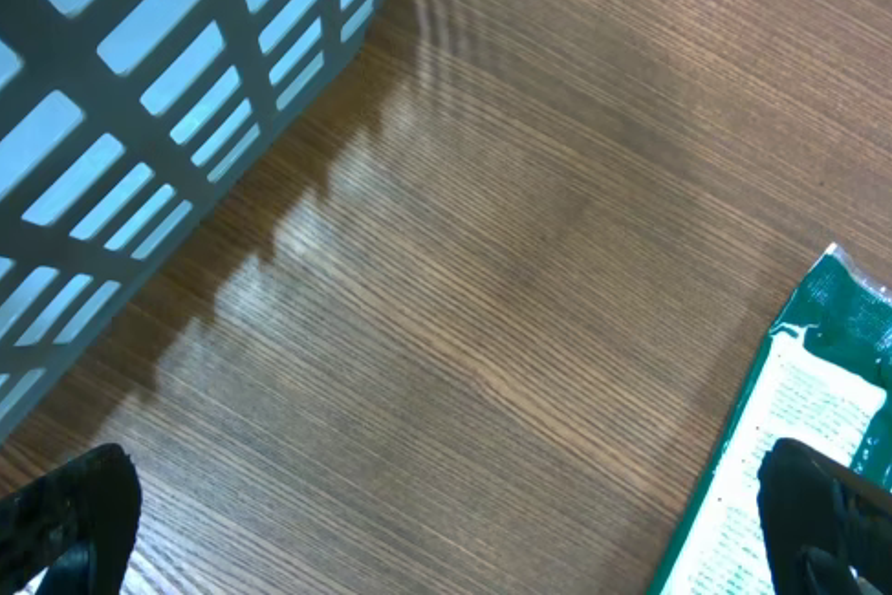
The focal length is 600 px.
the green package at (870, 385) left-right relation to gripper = right
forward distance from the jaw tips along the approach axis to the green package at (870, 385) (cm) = 13.7
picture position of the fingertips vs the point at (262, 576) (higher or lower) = higher
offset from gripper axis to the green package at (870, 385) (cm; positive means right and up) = [18.3, -8.7]
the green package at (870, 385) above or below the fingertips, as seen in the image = above
